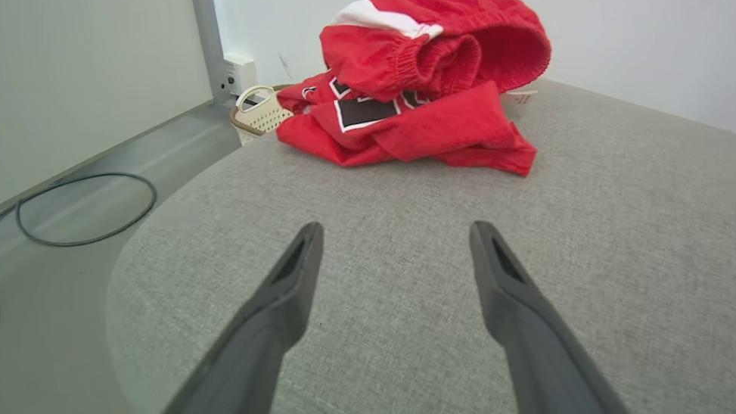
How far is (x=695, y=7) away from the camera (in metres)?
0.452

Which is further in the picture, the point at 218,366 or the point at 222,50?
the point at 222,50

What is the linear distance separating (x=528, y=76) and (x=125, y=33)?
72.3cm

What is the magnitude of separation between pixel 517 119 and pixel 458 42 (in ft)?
0.362

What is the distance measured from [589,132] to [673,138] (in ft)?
0.265

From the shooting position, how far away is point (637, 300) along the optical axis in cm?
18.8

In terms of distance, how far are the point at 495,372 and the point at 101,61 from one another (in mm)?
803

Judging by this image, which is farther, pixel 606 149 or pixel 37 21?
pixel 37 21

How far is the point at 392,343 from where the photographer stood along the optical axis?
184 millimetres

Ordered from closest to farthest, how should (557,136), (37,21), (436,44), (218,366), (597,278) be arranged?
1. (218,366)
2. (597,278)
3. (436,44)
4. (557,136)
5. (37,21)

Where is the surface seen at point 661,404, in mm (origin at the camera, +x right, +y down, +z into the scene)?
(130, 88, 155)

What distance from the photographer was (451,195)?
246 millimetres

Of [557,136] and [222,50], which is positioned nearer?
[557,136]

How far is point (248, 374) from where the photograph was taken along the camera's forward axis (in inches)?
2.66

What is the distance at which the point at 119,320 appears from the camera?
8.42 inches

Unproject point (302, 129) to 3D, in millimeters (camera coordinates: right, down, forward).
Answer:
(-49, -57, 276)

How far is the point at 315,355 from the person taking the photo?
182mm

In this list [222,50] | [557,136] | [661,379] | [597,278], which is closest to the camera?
[661,379]

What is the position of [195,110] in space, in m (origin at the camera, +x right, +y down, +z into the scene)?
(-0.402, -0.225, 0.873)

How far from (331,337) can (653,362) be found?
15.6cm

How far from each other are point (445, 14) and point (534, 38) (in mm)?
77

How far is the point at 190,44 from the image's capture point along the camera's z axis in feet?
2.592

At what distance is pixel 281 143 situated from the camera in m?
0.302
